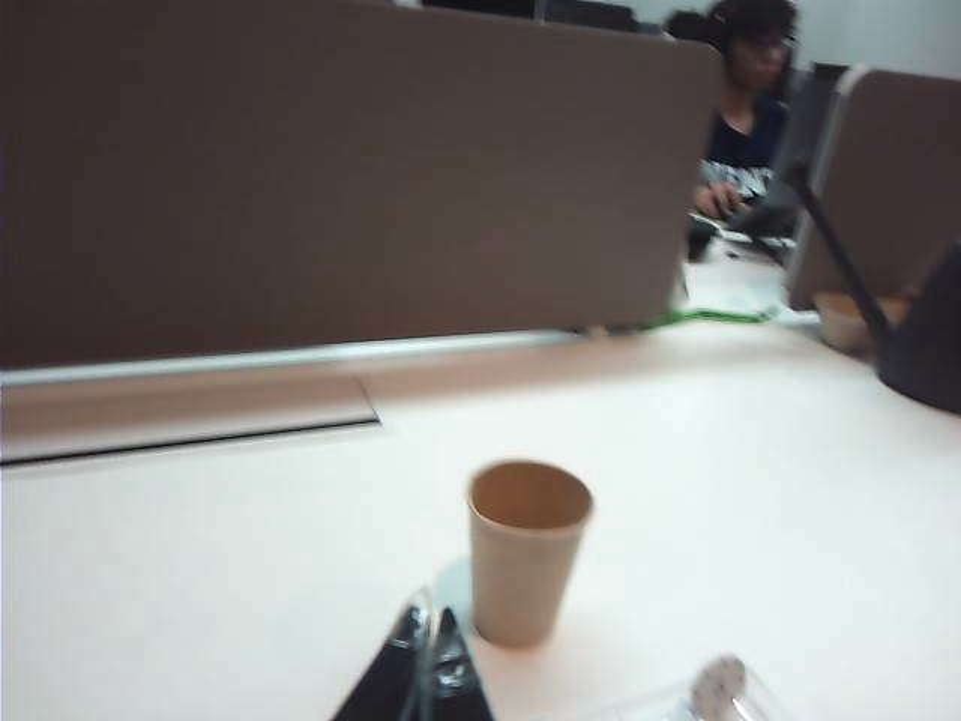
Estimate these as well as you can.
gripper tip distance to the paper cup at <526, 552> = 273 mm.
